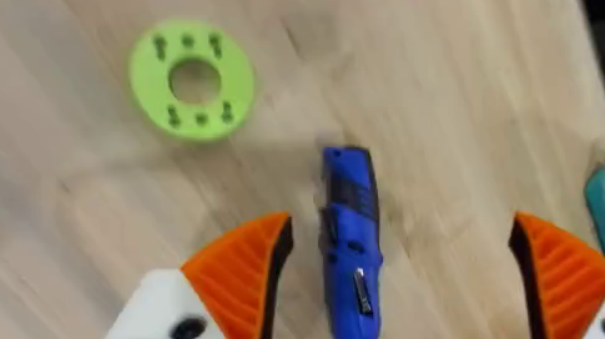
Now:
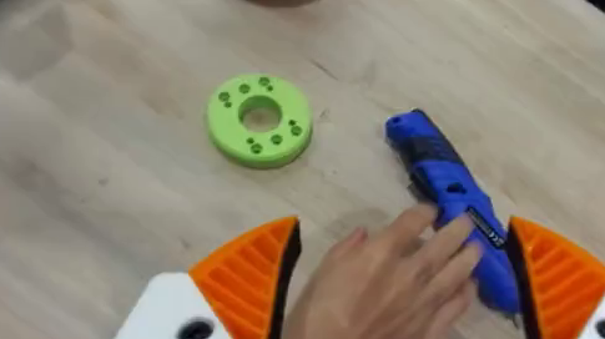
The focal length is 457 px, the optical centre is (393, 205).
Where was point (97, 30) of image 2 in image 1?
out of view
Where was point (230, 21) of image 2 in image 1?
out of view
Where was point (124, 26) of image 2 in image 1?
out of view
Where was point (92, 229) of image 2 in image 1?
out of view
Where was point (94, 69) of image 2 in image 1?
out of view
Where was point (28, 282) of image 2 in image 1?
out of view
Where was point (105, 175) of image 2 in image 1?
out of view
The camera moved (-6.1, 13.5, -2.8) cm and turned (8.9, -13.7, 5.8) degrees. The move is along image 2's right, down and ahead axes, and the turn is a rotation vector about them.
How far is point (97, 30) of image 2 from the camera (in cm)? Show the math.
In image 1: out of view, so can't triangulate
Depth by eye: about 38.4 cm
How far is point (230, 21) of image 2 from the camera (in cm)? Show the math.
In image 1: out of view, so can't triangulate
Depth by eye: about 40.4 cm
